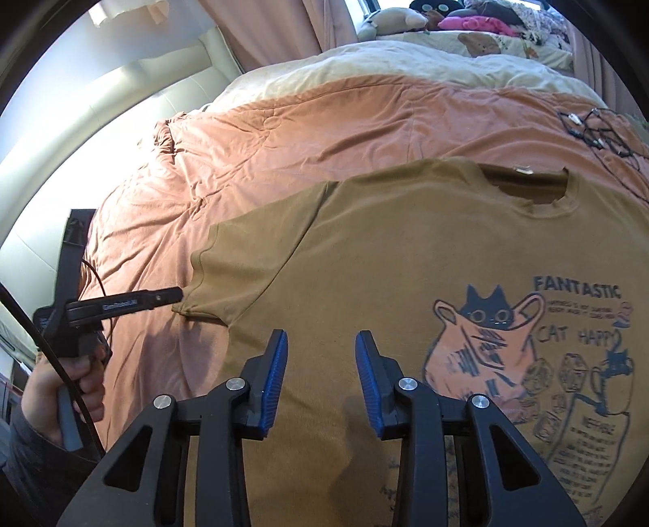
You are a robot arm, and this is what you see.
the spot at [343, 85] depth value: 51.5 cm
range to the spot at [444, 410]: 7.1 cm
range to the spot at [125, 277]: 43.1 cm
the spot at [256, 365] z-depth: 9.4 cm
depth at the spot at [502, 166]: 25.4 cm
